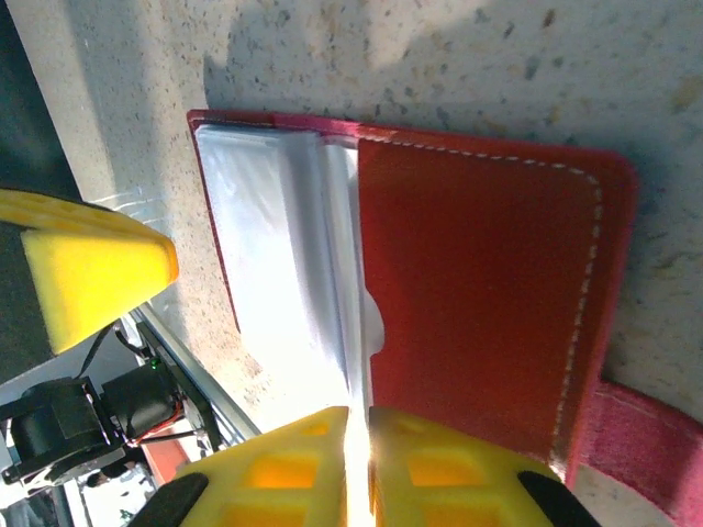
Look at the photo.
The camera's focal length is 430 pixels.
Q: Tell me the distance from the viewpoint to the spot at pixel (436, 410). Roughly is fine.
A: 11cm
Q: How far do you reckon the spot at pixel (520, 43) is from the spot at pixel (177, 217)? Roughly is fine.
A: 22cm
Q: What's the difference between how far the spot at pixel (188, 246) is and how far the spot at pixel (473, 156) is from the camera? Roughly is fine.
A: 18cm
